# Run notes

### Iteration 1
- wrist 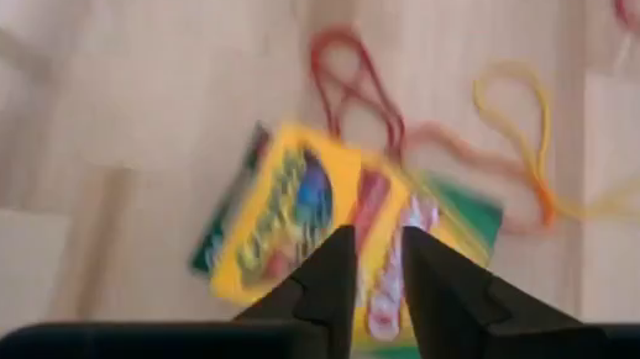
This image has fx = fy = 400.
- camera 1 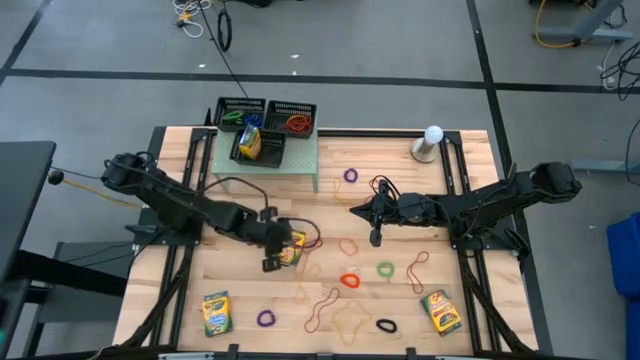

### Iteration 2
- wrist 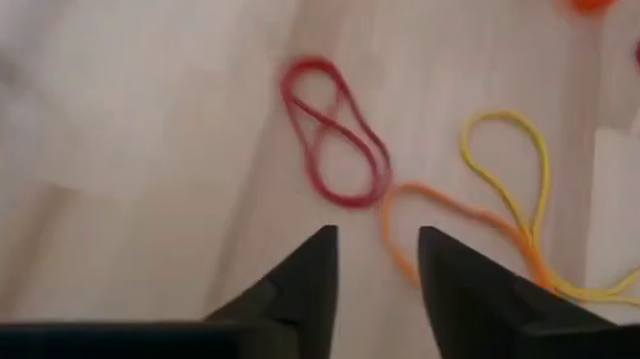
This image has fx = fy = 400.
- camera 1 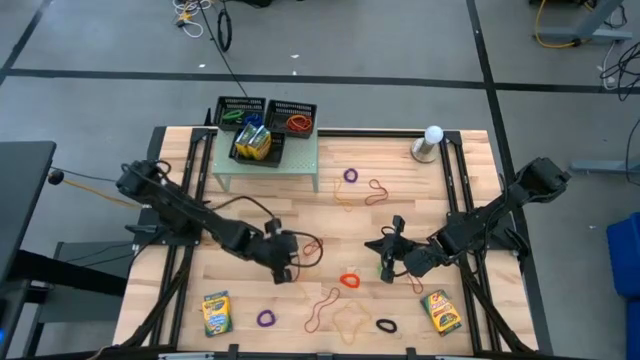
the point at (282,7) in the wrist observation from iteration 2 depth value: 19 centimeters.
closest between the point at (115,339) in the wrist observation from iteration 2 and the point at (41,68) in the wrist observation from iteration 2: The point at (115,339) in the wrist observation from iteration 2.
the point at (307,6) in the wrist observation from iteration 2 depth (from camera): 19 centimeters.
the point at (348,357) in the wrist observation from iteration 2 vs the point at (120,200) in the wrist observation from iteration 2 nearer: The point at (348,357) in the wrist observation from iteration 2.
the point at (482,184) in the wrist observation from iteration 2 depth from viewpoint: 16 centimeters.
